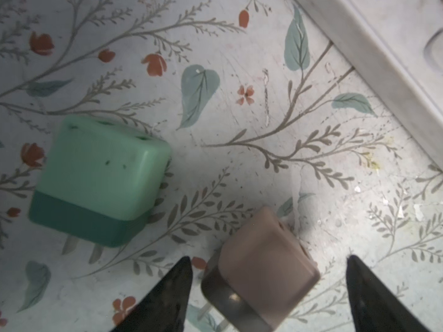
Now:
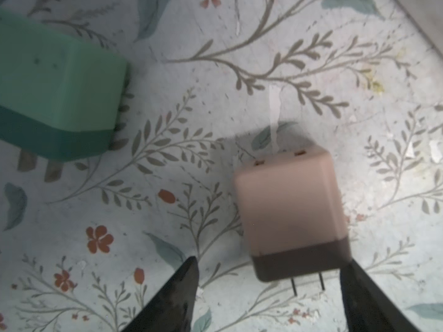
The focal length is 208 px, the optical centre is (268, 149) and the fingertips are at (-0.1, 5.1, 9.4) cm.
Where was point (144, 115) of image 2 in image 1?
[181, 190]
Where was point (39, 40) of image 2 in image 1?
[112, 144]
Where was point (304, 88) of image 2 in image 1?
[320, 167]
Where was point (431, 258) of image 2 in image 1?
[421, 298]
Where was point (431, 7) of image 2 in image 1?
[411, 118]
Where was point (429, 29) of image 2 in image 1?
[408, 126]
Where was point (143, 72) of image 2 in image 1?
[183, 154]
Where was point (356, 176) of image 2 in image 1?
[361, 234]
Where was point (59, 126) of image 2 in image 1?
[122, 217]
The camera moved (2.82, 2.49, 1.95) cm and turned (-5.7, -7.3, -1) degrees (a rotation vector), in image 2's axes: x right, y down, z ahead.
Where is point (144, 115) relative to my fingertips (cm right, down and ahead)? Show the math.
Match in image 1: (181, 190)
Lens distortion: small
Corrected for the turn = (181, 190) rotated by (5.7, 7.3, 1) degrees = (211, 166)
Parallax in x = 211 - 144 = 67 px
Pixels from centre = 211 - 268 = -57 px
Depth = (focal length · move right - pixels from centre · move ahead) / parallax = (208 · 2.82 - (-57) · 1.95) / 67 = (586.56 - (-111.15)) / 67 = 697.71 / 67 = 10.4 cm
Right of the camera = (x - centre x) · depth / focal length = (144 - 268) · 10.4 / 208 = -6.2 cm
Down from the camera = (y - centre y) · depth / focal length = (115 - 149) · 10.4 / 208 = -1.7 cm
Offset = (right, down, depth) - fingertips = (-6.2, -1.7, 10.4) - (-0.1, 5.1, 9.4) = (-6.1, -6.8, 1.0) cm
If I closed now, would that point be between the fingertips? no
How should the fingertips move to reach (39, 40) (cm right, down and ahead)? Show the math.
Match in image 1: (112, 144)
Lens distortion: small
Corrected for the turn = (112, 144) rotated by (5.7, 7.3, 1) degrees = (149, 122)
Parallax in x = 149 - 39 = 110 px
Pixels from centre = 149 - 268 = -119 px
Depth = (focal length · move right - pixels from centre · move ahead) / parallax = (208 · 2.82 - (-119) · 1.95) / 110 = (586.56 - (-232.05)) / 110 = 818.61 / 110 = 7.4 cm
Right of the camera ≈ -8.1 cm
Down from the camera ≈ -3.7 cm
Offset = (right, down, depth) - fingertips = (-8.1, -3.7, 7.4) - (-0.1, 5.1, 9.4) = (-8.0, -8.8, -2.0) cm
If I closed now, would that point be between the fingertips? no
